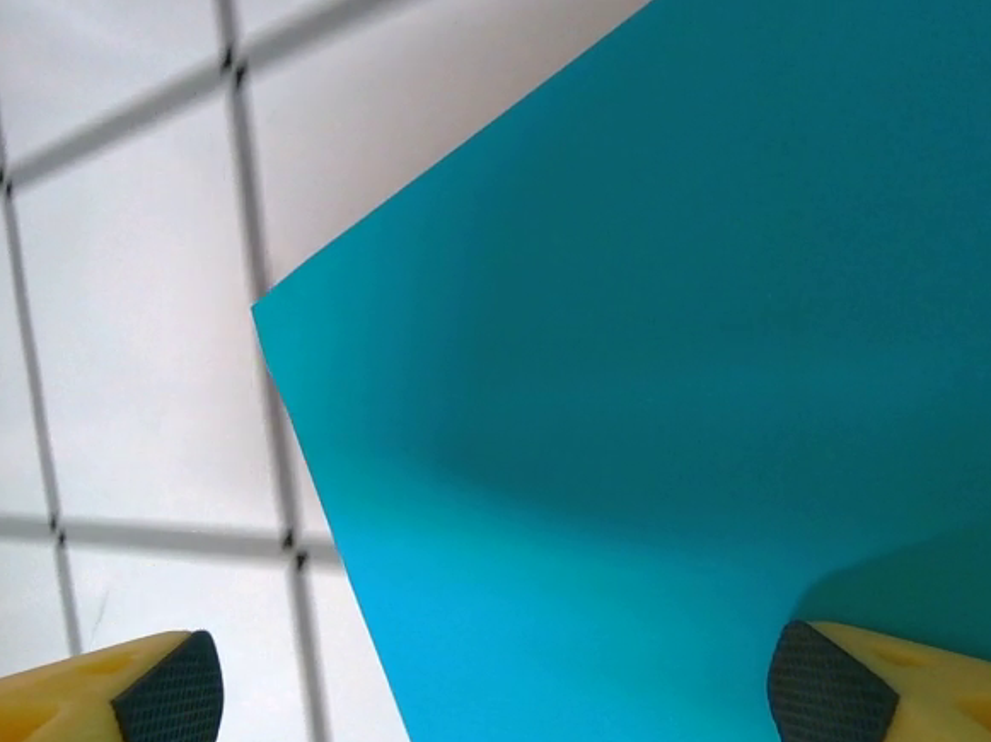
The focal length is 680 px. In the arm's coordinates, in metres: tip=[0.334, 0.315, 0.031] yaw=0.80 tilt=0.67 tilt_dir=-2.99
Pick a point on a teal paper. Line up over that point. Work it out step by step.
Teal paper: at (638, 388)
Going straight down, the gripper lands at: (563, 614)
Gap right in the picture ~ 0.014 m
Gap up in the picture ~ 0.037 m
Picture right, in the arm's axes = (cos(yaw), sin(yaw)) = (cos(0.80), sin(0.80)) = (0.697, 0.717)
Picture up, in the arm's axes = (-sin(yaw), cos(yaw)) = (-0.717, 0.697)
Move = gap right * picture right + gap up * picture up = 0.014 * (0.697, 0.717) + 0.037 * (-0.717, 0.697) = (-0.017, 0.036) m
New position = tip + move = (0.334, 0.315) + (-0.017, 0.036) = (0.317, 0.351) m
Distance to move = sqrt((-0.017)**2 + 0.036**2) = 0.040 m
Lined up before moving (within 0.02 m)? 0.040 >= 0.02, so no
